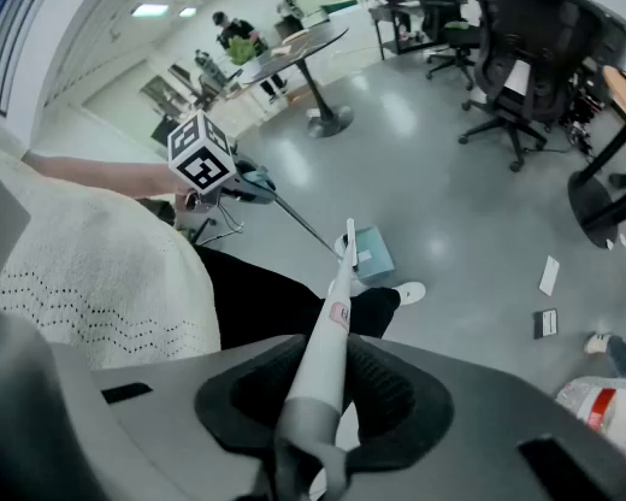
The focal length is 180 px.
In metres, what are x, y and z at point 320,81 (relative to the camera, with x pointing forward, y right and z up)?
(1.710, 0.065, 2.041)

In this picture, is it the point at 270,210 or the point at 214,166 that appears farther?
the point at 270,210

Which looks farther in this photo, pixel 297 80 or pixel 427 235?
pixel 297 80

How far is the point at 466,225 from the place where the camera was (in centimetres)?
79.2

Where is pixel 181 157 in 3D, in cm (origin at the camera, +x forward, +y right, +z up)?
(18.5, -16.5, 11.4)

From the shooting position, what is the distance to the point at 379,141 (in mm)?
1171

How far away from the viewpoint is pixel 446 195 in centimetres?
87.9

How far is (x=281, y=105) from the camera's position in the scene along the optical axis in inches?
79.28

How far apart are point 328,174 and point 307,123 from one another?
0.792 m

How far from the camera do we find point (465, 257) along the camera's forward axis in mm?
765

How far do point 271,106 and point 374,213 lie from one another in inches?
84.85

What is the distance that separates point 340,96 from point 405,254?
172.5 centimetres

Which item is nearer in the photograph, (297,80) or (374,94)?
(374,94)

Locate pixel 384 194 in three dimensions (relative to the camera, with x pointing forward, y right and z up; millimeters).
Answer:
(1057, 447, 351)

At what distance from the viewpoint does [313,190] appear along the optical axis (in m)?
1.319

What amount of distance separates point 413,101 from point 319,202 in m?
1.204

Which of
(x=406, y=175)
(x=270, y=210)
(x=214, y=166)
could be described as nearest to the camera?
(x=214, y=166)

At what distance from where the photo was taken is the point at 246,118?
210.8 cm

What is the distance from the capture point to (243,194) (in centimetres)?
29.8

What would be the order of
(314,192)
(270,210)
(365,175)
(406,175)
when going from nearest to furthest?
(406,175)
(365,175)
(314,192)
(270,210)

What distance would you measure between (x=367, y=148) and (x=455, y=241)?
0.888 meters

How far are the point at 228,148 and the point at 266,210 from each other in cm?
133.8

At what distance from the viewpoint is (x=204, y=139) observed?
179mm
